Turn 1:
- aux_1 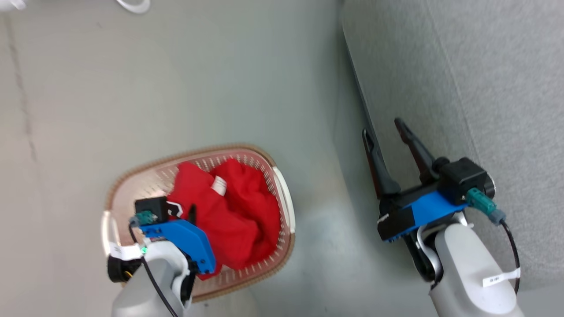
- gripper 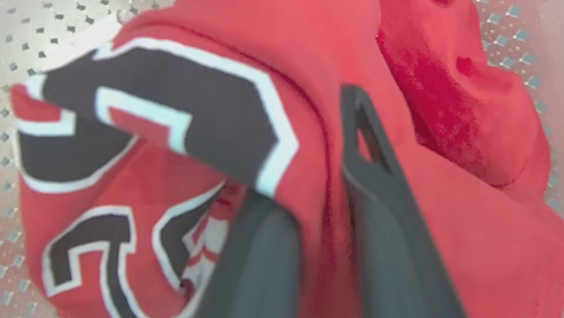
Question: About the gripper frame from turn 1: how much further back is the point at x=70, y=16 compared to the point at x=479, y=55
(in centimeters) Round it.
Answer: 4

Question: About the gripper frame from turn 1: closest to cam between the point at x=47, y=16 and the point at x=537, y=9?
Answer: point at x=537, y=9

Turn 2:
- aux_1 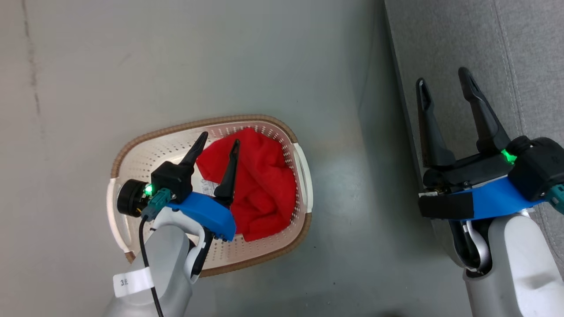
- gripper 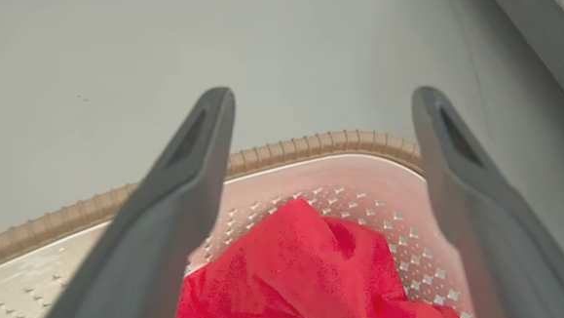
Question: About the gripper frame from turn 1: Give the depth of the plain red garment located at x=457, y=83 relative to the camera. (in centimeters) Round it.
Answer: 18

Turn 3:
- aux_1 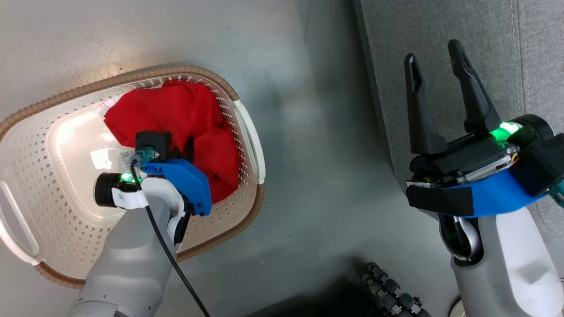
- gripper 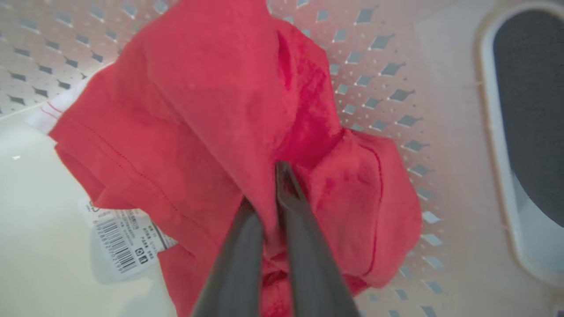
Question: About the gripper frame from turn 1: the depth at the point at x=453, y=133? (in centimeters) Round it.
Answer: 20

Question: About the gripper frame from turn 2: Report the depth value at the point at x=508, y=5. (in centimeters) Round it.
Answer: 44

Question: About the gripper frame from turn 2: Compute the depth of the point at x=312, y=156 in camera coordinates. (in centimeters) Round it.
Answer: 24

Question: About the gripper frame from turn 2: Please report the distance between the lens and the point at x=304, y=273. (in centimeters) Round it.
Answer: 25

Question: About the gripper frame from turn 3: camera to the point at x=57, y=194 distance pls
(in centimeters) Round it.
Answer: 13

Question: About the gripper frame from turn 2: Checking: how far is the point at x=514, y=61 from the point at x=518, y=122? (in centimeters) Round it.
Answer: 8

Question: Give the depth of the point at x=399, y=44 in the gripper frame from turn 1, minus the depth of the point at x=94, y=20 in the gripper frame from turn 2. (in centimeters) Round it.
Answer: -23

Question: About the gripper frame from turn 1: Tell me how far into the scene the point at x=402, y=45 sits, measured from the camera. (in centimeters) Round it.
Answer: 19

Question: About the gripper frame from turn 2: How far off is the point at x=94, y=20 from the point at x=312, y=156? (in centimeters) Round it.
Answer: 29

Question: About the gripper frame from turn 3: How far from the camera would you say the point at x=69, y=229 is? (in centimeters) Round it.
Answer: 13

